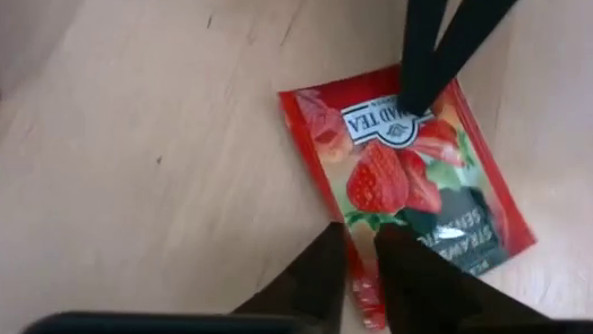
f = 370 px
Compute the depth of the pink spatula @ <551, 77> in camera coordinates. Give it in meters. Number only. not in this picture
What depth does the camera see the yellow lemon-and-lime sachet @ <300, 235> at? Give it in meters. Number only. no yellow lemon-and-lime sachet visible
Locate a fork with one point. not in view
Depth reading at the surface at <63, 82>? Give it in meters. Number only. 0.084
